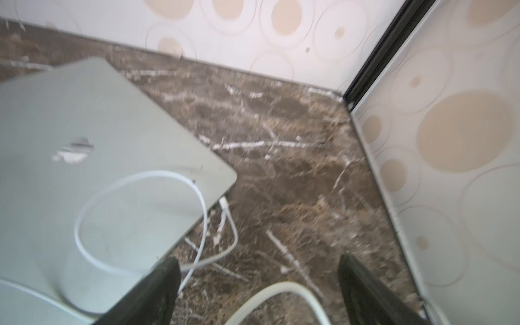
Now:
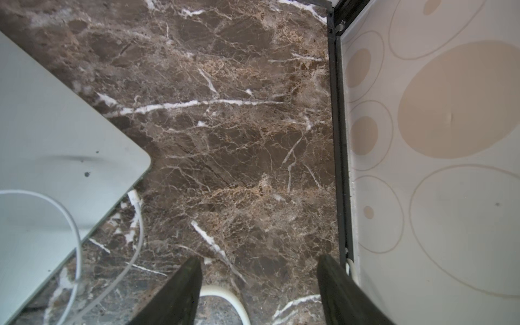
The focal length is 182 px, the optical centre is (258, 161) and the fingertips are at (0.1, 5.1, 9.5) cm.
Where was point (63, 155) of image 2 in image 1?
[179, 167]
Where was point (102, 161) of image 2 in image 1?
[204, 173]
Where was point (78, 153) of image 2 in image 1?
[189, 166]
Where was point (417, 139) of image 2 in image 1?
[442, 162]
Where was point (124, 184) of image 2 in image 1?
[219, 191]
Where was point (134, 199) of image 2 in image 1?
[224, 204]
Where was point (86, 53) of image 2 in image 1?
[193, 113]
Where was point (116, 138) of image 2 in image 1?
[213, 159]
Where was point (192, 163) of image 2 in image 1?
[263, 184]
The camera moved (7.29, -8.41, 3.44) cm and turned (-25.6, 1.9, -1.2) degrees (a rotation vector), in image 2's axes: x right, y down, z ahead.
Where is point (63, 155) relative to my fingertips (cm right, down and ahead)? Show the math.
Same point in image 1: (179, 167)
Lens distortion: small
Without the rotation = (179, 167) rotated by (25.6, -1.9, 1.2) degrees = (165, 78)
Parallax in x = 165 - 63 = 102 px
Pixels from centre = 165 - 258 = -93 px
Depth = (focal length * move right - pixels from centre * move ahead) / parallax = (182 * 7.29 - (-93) * 3.44) / 102 = (1326.78 - (-319.92)) / 102 = 1646.7 / 102 = 16.1 cm
Right of the camera = (x - centre x) * depth / focal length = (63 - 258) * 16.1 / 182 = -17.3 cm
Down from the camera = (y - centre y) * depth / focal length = (155 - 161) * 16.1 / 182 = -0.5 cm
From the fingertips = (right, down, depth) - fingertips = (-17.3, -0.5, 16.1) - (0.1, 5.1, 9.5) = (-17.4, -5.6, 6.6) cm
Would closing now pinch that exact spot? no
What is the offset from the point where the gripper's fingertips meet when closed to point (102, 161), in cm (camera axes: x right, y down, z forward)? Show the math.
Same point in image 1: (204, 173)
Lens distortion: small
Without the rotation = (204, 173) rotated by (25.6, -1.9, 1.2) degrees = (193, 86)
Parallax in x = 193 - 102 = 91 px
Pixels from centre = 193 - 258 = -65 px
Depth = (focal length * move right - pixels from centre * move ahead) / parallax = (182 * 7.29 - (-65) * 3.44) / 91 = (1326.78 - (-223.6)) / 91 = 1550.38 / 91 = 17.0 cm
Right of the camera ~ -14.7 cm
Down from the camera ~ 0.1 cm
From the fingertips = (right, down, depth) - fingertips = (-14.7, 0.1, 17.0) - (0.1, 5.1, 9.5) = (-14.8, -5.0, 7.5) cm
Would closing now pinch that exact spot? no
